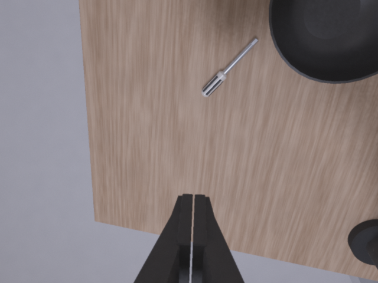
1. Tool tip moves 10cm along its heading. Still short of the bowl at (326, 38) afterwards? Reply YES or NO.
YES.
2. Gripper-to-screwdriver at (222, 74) alignment offset, please.
Right by 3.8cm, up by 4.3cm.
3. How far does the TCP still need to travel forward to reach the level of the screwdriver at (222, 74)?
Approximately 28.6cm.
4. How far sideways must you move the gripper to be aligned with the bowl at (326, 38)?
Right by 18.0cm.
